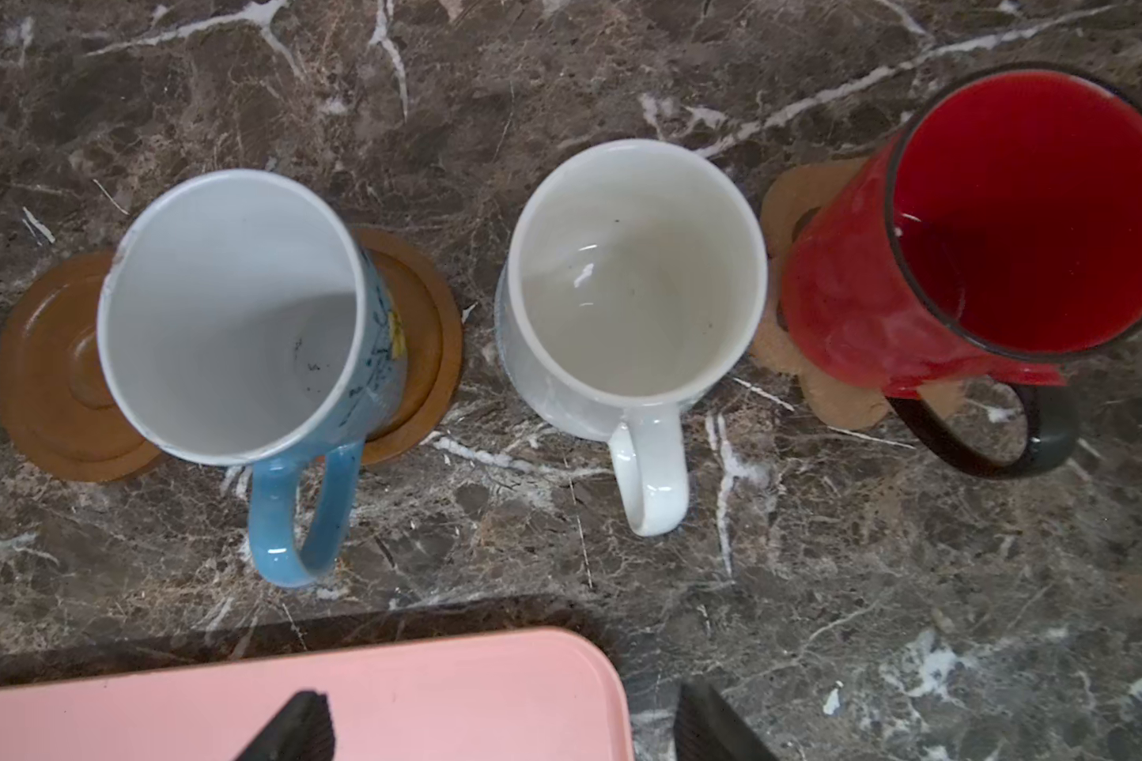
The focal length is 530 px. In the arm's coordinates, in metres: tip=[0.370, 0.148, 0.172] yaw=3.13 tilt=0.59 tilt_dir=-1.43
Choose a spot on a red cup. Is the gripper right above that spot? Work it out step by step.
Red cup: at (998, 248)
Spot straight below the gripper: (532, 567)
Gap right in the picture ≈ 0.190 m
Gap up in the picture ≈ 0.125 m
Picture right, in the arm's axes = (cos(yaw), sin(yaw)) = (cos(3.13), sin(3.13)) = (-1.000, 0.012)
Picture up, in the arm's axes = (-sin(yaw), cos(yaw)) = (-0.012, -1.000)
Move = gap right * picture right + gap up * picture up = 0.190 * (-1.000, 0.012) + 0.125 * (-0.012, -1.000) = (-0.192, -0.123) m
Goal = tip + move = (0.370, 0.148) + (-0.192, -0.123) = (0.178, 0.025) m
Distance to move = sqrt((-0.192)^2 + (-0.123)^2) = 0.228 m
Lined up (within 0.02 m)? 0.228 >= 0.02, so no
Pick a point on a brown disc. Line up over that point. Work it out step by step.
Brown disc: at (418, 288)
Spot straight below the gripper: (532, 567)
Gap right in the picture ≈ -0.054 m
Gap up in the picture ≈ 0.124 m
Picture right, in the arm's axes = (cos(yaw), sin(yaw)) = (cos(3.13), sin(3.13)) = (-1.000, 0.012)
Picture up, in the arm's axes = (-sin(yaw), cos(yaw)) = (-0.012, -1.000)
Move = gap right * picture right + gap up * picture up = -0.054 * (-1.000, 0.012) + 0.124 * (-0.012, -1.000) = (0.053, -0.125) m
Goal = tip + move = (0.370, 0.148) + (0.053, -0.125) = (0.423, 0.023) m
Distance to move = sqrt(0.053^2 + (-0.125)^2) = 0.136 m
Lined up already (within 0.02 m)? 0.136 >= 0.02, so no
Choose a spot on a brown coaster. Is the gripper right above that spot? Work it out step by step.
Brown coaster: at (65, 423)
Spot straight below the gripper: (532, 567)
Gap right in the picture ≈ -0.233 m
Gap up in the picture ≈ 0.064 m
Picture right, in the arm's axes = (cos(yaw), sin(yaw)) = (cos(3.13), sin(3.13)) = (-1.000, 0.012)
Picture up, in the arm's axes = (-sin(yaw), cos(yaw)) = (-0.012, -1.000)
Move = gap right * picture right + gap up * picture up = -0.233 * (-1.000, 0.012) + 0.064 * (-0.012, -1.000) = (0.232, -0.067) m
Goal = tip + move = (0.370, 0.148) + (0.232, -0.067) = (0.602, 0.081) m
Distance to move = sqrt(0.232^2 + (-0.067)^2) = 0.241 m
Lined up (within 0.02 m)? 0.241 >= 0.02, so no
